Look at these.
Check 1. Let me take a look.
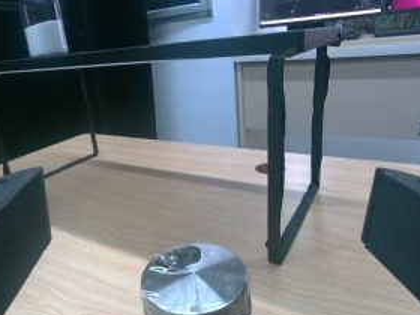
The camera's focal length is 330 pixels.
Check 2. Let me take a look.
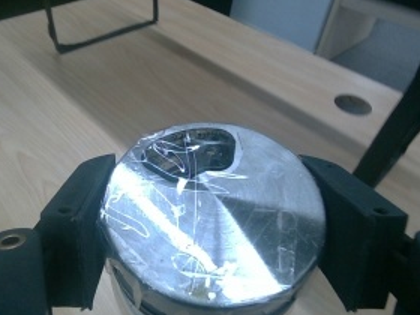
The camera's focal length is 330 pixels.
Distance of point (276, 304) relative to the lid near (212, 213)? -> 2.5 cm
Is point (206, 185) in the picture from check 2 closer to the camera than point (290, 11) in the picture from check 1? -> yes
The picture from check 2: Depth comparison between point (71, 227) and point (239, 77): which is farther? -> point (239, 77)
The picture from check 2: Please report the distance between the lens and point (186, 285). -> 7.0 cm
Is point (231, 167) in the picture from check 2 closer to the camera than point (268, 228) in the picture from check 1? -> yes
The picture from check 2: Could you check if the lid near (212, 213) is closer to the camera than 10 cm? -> yes
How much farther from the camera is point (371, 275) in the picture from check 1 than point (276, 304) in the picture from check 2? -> 30.5 cm
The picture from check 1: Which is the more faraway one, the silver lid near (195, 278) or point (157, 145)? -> point (157, 145)
